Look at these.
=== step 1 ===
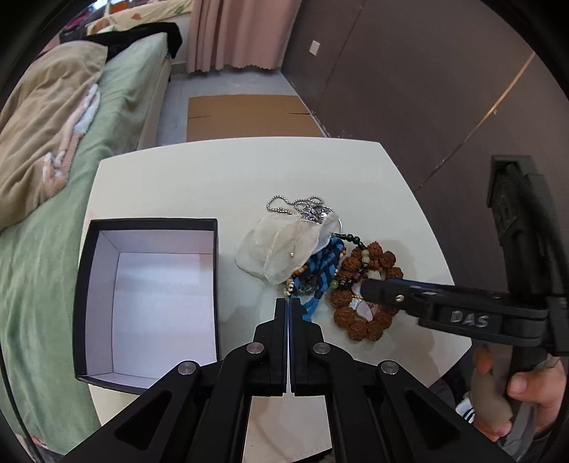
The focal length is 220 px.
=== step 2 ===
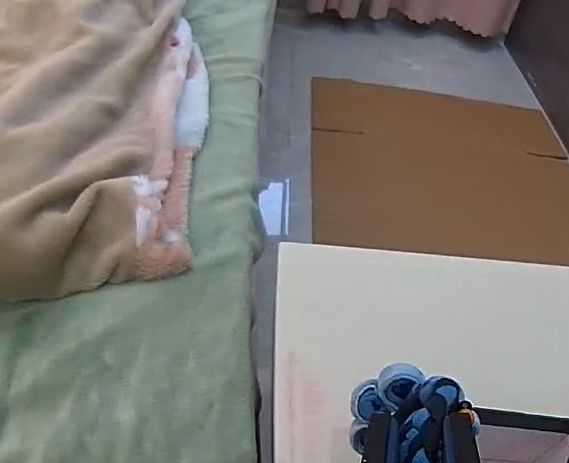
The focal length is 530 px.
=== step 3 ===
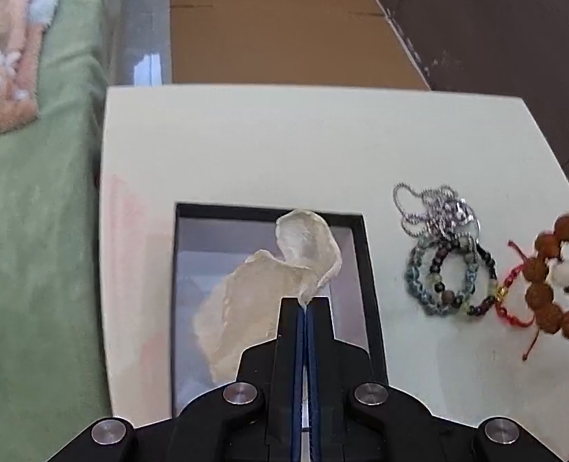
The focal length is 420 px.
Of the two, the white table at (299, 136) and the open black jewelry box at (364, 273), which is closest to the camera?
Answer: the open black jewelry box
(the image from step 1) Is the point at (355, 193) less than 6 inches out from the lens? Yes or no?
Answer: no
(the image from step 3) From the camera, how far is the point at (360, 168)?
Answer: 12.9 inches
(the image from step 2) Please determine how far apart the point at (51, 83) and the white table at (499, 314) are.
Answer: 15.0 inches
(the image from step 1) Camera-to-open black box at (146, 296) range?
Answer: 6.2 inches
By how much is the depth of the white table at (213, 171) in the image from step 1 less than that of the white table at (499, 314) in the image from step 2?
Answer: 4.3 inches
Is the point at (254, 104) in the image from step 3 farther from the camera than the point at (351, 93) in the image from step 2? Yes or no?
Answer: no
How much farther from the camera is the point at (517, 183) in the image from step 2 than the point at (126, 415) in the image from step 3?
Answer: 37.5 inches
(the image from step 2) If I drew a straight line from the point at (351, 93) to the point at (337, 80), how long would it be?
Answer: 2.7 inches
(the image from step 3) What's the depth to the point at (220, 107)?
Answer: 12.8 inches
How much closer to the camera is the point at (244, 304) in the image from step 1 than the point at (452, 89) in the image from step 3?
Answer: 32.6 inches
